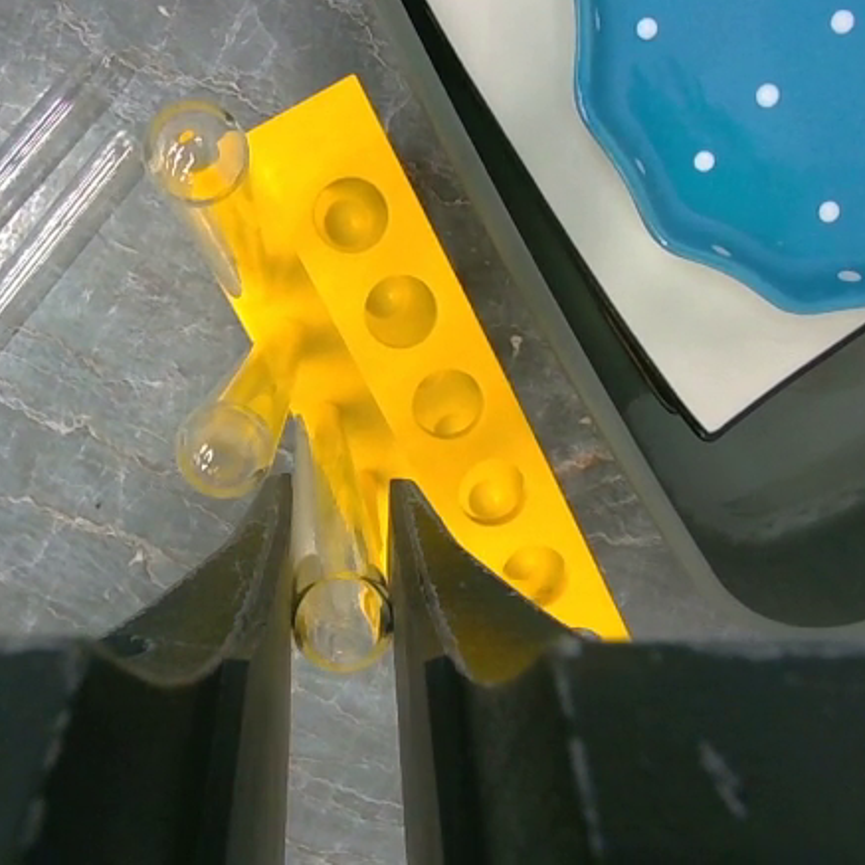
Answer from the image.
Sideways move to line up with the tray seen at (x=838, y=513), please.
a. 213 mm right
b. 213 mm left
a
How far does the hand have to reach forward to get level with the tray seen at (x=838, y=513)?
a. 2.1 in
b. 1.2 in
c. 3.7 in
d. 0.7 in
c
